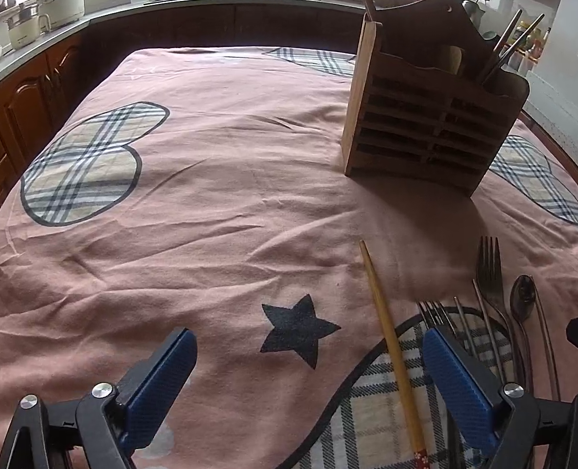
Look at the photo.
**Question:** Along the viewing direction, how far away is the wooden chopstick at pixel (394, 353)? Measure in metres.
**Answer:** Its depth is about 0.158 m.

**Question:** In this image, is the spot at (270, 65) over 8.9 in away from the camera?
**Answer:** Yep.

